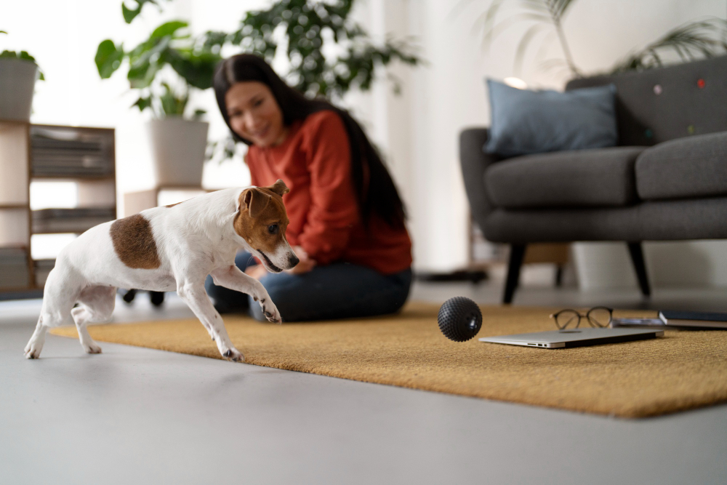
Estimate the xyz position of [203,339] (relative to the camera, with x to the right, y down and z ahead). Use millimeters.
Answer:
(-417, 255, 1715)

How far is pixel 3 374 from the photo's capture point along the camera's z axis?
1.34 meters

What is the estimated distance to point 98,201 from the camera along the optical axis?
293cm

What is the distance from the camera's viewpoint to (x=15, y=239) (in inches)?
104

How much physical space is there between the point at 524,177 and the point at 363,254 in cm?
65

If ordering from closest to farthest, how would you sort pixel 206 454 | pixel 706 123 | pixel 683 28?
pixel 206 454 → pixel 706 123 → pixel 683 28

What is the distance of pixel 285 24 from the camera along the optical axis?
3.33 meters

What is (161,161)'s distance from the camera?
3053 millimetres

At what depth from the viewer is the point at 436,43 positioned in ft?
16.8

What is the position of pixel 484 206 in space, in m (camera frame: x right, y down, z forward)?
(0.48, -0.14, 2.58)

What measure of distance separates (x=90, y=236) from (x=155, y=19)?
318 cm

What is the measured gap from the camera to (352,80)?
3.53 m

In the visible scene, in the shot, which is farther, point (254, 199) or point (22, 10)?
point (22, 10)

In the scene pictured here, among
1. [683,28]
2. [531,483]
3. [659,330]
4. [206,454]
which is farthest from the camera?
[683,28]

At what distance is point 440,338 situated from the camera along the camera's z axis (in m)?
1.62

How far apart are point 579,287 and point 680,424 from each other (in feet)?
9.77

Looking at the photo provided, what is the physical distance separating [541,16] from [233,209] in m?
3.14

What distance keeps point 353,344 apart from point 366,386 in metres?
0.46

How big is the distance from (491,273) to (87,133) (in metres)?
2.97

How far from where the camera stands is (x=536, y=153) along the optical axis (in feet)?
8.48

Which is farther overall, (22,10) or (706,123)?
(22,10)

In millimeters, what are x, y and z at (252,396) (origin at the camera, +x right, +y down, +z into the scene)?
(-180, 250, 1064)

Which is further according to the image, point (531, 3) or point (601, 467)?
point (531, 3)
